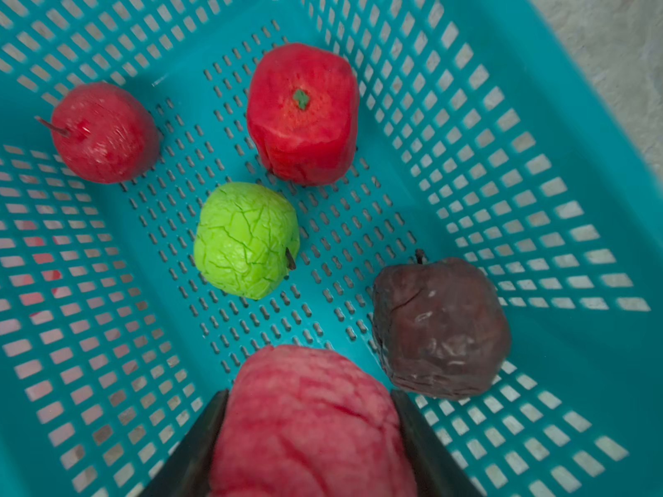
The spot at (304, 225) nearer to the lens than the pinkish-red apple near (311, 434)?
no
